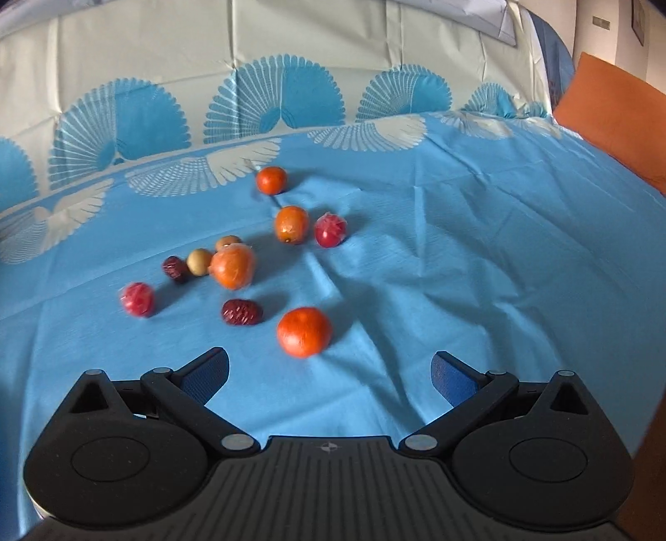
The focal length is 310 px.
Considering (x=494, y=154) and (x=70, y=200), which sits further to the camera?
(x=494, y=154)

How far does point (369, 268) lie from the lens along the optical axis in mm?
273

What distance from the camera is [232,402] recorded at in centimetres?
18.5

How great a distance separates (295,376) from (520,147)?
0.636 meters

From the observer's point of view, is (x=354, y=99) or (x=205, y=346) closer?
(x=205, y=346)

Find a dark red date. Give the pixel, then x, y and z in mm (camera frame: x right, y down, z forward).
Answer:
(242, 312), at (-66, 25, 225)

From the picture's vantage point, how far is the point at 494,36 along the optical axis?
554mm

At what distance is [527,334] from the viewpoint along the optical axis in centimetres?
21.7

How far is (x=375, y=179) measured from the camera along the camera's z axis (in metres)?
0.389

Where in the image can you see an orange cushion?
(616, 125)

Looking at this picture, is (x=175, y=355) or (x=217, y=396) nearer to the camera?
(x=217, y=396)

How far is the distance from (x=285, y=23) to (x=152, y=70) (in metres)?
0.240

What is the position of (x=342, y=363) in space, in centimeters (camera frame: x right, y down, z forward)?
(0.8, 5.7, 20.6)

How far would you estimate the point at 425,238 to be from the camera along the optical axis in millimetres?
302

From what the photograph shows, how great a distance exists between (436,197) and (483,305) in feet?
0.567

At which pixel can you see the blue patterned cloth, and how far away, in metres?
[458,250], 0.291 metres

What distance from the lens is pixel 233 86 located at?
17.09 inches

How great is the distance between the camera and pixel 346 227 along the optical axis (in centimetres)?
31.4

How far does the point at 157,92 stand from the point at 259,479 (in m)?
0.545

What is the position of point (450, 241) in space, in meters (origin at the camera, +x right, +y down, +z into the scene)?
(0.122, -0.039, 0.301)
